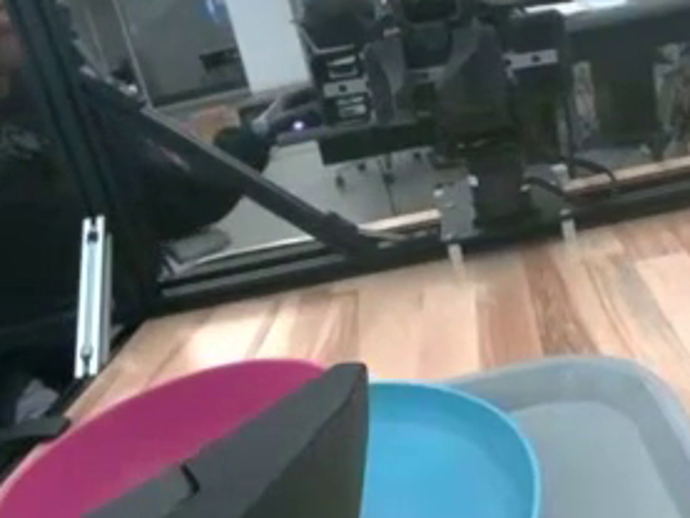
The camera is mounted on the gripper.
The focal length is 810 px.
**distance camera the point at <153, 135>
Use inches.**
31.4 inches.

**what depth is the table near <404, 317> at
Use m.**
0.656 metres.

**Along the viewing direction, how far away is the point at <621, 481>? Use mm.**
373 millimetres.

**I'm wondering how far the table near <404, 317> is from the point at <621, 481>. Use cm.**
30.1 centimetres.

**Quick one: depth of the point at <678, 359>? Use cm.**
46.8 centimetres.

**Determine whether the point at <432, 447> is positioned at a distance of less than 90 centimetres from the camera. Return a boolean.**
True

